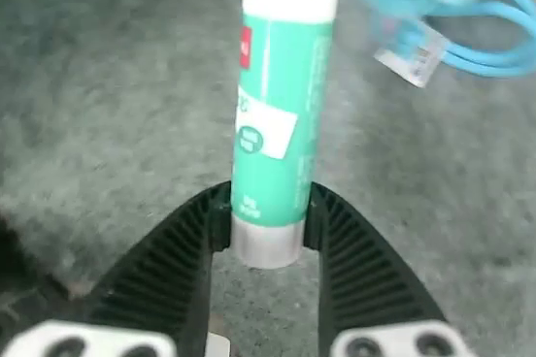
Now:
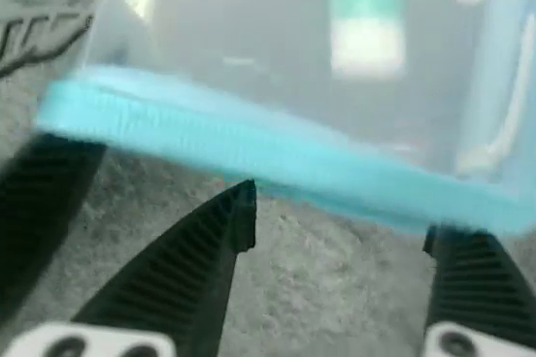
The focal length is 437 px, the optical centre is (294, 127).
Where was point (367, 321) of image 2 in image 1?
[368, 189]
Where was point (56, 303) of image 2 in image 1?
[56, 93]
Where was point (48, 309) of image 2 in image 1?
[43, 99]
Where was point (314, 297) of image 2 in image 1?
[325, 150]
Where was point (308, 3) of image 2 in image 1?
out of view
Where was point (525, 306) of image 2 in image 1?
on the gripper
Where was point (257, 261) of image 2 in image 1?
hidden
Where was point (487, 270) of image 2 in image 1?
on the gripper
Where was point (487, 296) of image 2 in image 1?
on the gripper
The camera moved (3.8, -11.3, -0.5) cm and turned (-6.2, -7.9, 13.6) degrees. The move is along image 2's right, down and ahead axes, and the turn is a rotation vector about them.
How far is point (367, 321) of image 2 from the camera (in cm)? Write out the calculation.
Match in image 1: (368, 189)
Lens distortion: small
Without the rotation = (368, 189) rotated by (6.2, 7.9, -13.6) degrees = (438, 116)
Shift in y = 116 − 321 = -205 px
Pixels from centre = 116 − 127 = -11 px
Depth = (focal length × move down − pixels from centre × move ahead) / shift = (437 × (-11.3) − (-11) × (-0.5)) / (-205) = (-4938.1 − 5.5) / (-205) = -4943.6 / (-205) = 24.1 cm
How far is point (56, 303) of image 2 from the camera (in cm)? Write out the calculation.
Match in image 1: (56, 93)
Lens distortion: small
Without the rotation = (56, 93) rotated by (6.2, 7.9, -13.6) degrees = (121, 96)
Shift in y = 96 − 303 = -207 px
Pixels from centre = 96 − 127 = -31 px
Depth = (focal length × move down − pixels from centre × move ahead) / shift = (437 × (-11.3) − (-31) × (-0.5)) / (-207) = (-4938.1 − 15.5) / (-207) = -4953.6 / (-207) = 23.9 cm
